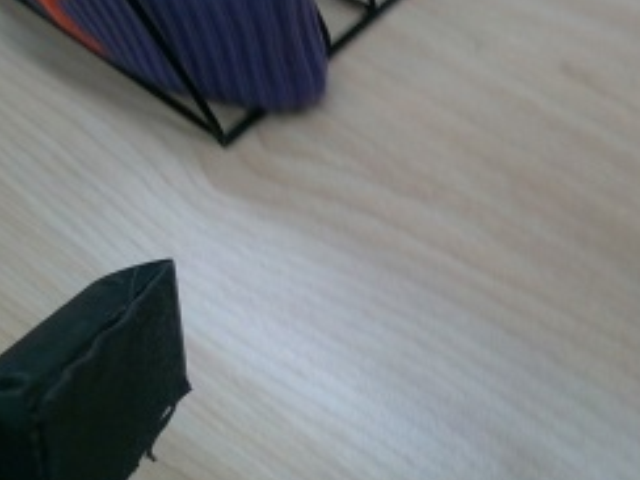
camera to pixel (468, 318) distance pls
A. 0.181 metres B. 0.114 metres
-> A
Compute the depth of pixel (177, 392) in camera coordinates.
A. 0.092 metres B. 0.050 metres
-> A
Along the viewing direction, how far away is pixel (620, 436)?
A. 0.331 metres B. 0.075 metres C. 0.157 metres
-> C
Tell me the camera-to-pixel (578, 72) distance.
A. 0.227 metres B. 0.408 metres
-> A
